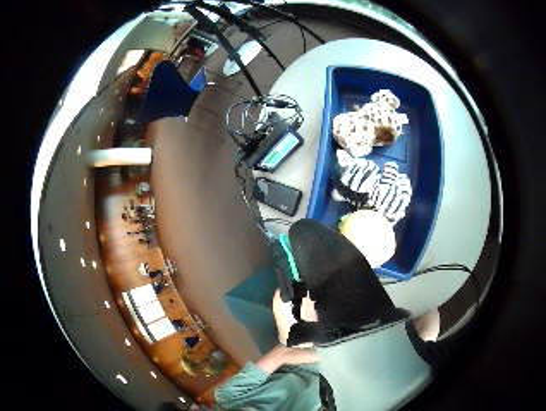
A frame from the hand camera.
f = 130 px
1. the depth at the surface at (139,250)?
[1] 186.3 cm
[2] 261.9 cm
[3] 132.6 cm
2
2. Estimate the camera's range to the surface at (306,136).
[1] 33.9 cm
[2] 17.3 cm
1
3. From the camera's point of view, which is nearer: the surface at (270,193) or the surface at (311,165)?
[1] the surface at (311,165)
[2] the surface at (270,193)
1
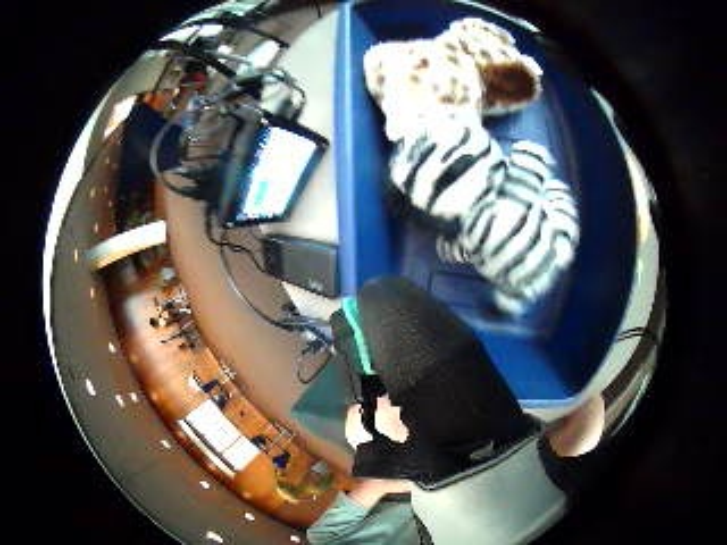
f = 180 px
4. the depth at the surface at (230,289)?
[1] 694.0 cm
[2] 352.0 cm
[3] 90.6 cm
[4] 178.6 cm
4
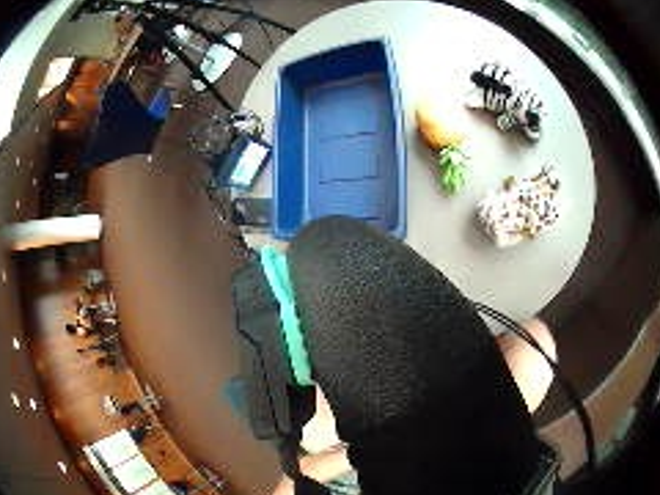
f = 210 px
5. the depth at the surface at (295,81)?
[1] 42.4 cm
[2] 89.9 cm
[3] 190.4 cm
1
